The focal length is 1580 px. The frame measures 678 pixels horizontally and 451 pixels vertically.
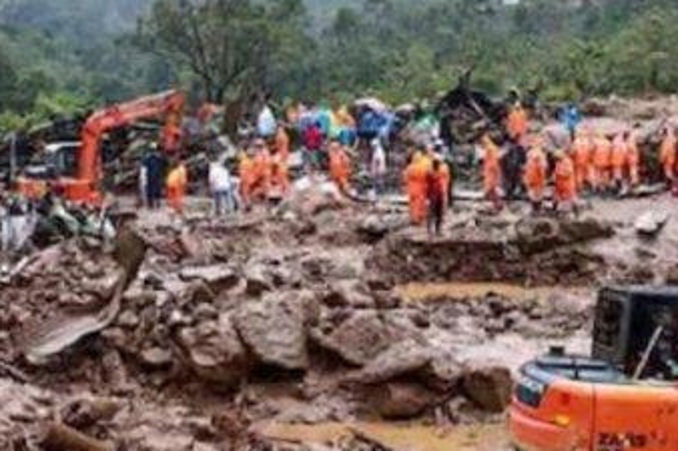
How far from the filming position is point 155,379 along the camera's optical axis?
1668cm

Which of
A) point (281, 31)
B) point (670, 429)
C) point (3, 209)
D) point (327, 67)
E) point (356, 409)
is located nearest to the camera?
point (670, 429)

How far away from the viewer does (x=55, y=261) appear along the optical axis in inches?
839

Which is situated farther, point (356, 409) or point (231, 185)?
point (231, 185)

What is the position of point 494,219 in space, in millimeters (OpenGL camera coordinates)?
(2485, 101, -25294)

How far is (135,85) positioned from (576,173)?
44.6 m

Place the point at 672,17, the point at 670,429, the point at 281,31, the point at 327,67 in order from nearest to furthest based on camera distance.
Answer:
1. the point at 670,429
2. the point at 281,31
3. the point at 327,67
4. the point at 672,17

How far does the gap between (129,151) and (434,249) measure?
12.5 metres

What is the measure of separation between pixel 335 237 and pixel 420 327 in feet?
23.0

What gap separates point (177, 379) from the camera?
16.6 metres

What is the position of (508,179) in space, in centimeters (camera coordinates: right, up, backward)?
(303, 83, -2827)

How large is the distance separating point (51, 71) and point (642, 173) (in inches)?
1700

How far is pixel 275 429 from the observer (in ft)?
51.6

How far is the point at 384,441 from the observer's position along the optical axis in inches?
598

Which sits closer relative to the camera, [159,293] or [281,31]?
[159,293]

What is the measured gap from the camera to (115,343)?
16.9m

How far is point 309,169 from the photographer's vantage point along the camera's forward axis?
108 feet

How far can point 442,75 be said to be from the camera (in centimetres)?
5251

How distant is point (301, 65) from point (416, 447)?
126 ft

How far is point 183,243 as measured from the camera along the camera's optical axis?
24.0 m

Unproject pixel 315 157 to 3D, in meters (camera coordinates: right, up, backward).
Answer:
(-0.47, 1.42, -33.57)

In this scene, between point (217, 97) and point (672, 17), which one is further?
point (672, 17)

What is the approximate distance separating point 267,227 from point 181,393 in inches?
405
